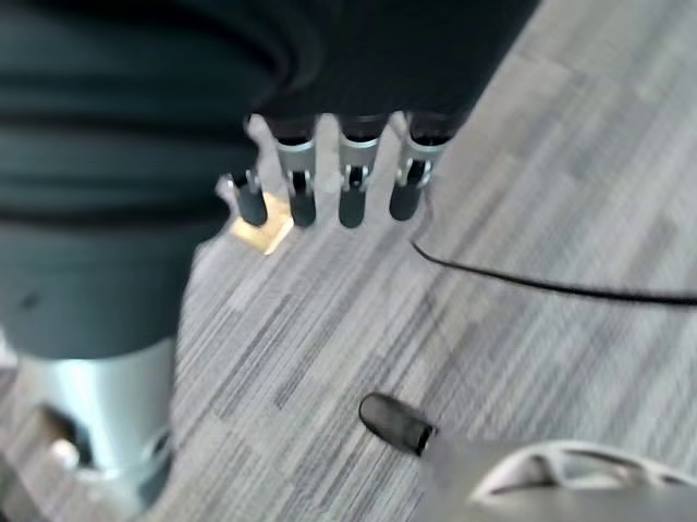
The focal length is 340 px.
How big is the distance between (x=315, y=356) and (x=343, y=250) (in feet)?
0.719

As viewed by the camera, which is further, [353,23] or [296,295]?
[296,295]

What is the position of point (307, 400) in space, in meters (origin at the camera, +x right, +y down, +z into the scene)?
(-0.045, 0.226, 0.631)

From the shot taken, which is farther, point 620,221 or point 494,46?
point 620,221

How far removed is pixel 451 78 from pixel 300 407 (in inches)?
24.64

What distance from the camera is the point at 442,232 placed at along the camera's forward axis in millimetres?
684

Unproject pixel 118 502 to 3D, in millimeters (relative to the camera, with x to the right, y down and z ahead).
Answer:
(-45, 48, 72)

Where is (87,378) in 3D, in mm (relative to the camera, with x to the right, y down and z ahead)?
(-44, 18, 62)

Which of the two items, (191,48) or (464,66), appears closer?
(191,48)

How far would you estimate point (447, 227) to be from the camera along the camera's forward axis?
0.684 m

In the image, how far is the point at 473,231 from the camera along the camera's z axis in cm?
67.6

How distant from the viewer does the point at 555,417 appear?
0.575 meters

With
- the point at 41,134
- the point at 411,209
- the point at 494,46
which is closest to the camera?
the point at 41,134

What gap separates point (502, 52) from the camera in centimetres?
7.4

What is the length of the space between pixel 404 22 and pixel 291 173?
0.308 feet

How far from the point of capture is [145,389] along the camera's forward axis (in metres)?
0.068

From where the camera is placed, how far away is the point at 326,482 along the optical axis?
596mm

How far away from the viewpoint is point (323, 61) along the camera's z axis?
68 millimetres

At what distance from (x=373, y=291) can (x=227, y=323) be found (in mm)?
304

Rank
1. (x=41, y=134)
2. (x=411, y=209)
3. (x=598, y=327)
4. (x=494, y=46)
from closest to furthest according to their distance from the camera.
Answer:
(x=41, y=134), (x=494, y=46), (x=411, y=209), (x=598, y=327)

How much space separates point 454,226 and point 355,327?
28.1cm

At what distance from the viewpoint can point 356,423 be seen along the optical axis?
2.026 ft

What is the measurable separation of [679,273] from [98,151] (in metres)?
0.862
